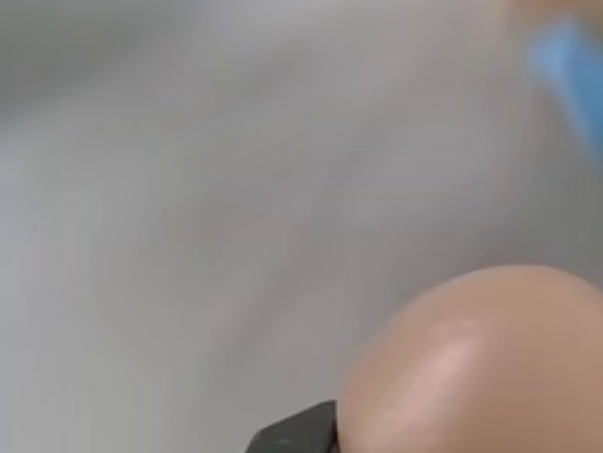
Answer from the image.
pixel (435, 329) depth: 3.3 inches.
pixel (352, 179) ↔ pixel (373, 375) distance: 4.7 inches.
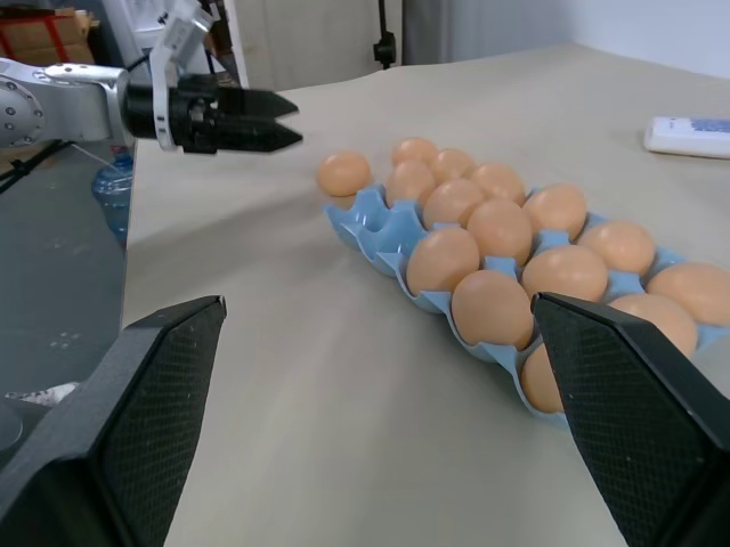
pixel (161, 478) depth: 2.7 inches.
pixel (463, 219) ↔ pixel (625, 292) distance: 4.5 inches.
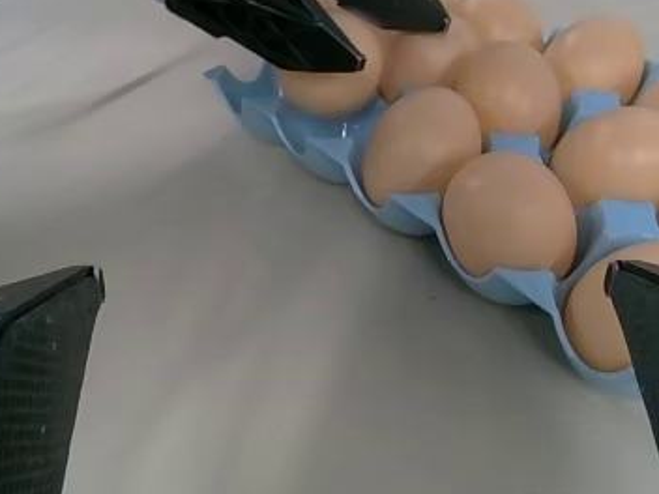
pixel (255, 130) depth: 13.6 inches.
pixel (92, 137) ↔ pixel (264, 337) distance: 6.7 inches.
